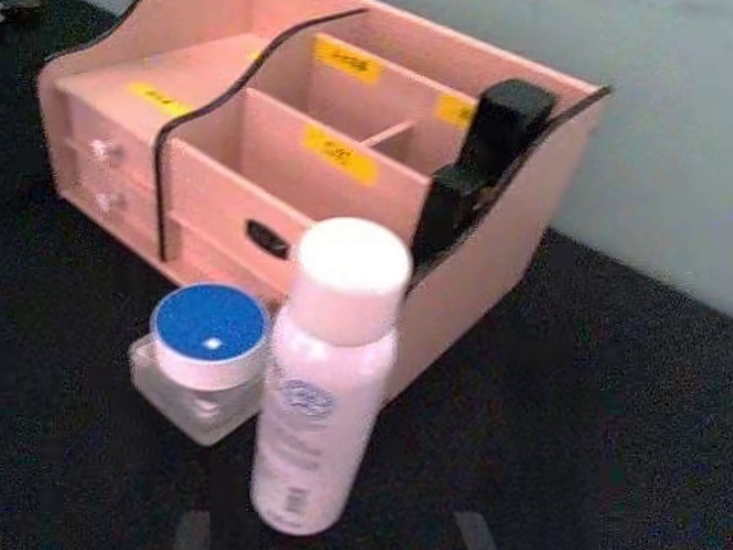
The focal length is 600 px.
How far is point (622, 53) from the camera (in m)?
0.41
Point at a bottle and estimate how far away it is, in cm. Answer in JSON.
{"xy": [335, 338], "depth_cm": 18.2}
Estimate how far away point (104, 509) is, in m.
0.26
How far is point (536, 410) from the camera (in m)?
0.34
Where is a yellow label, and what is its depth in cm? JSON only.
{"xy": [339, 152], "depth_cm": 31.4}
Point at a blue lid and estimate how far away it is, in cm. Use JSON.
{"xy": [210, 322], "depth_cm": 27.3}
